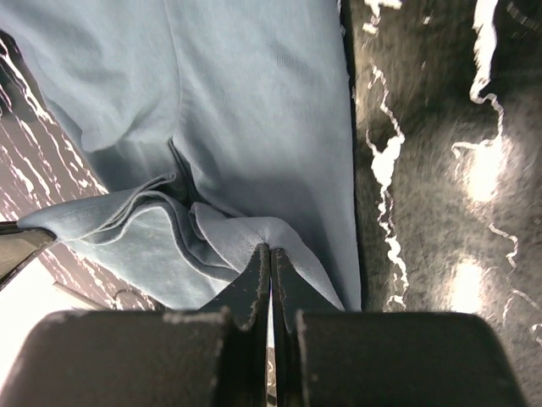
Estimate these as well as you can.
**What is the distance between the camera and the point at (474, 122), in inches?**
5.2

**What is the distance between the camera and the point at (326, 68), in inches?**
5.8

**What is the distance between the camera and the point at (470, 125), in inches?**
5.2

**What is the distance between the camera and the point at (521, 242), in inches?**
5.9

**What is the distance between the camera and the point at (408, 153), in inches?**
6.0

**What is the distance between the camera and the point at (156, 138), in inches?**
8.4

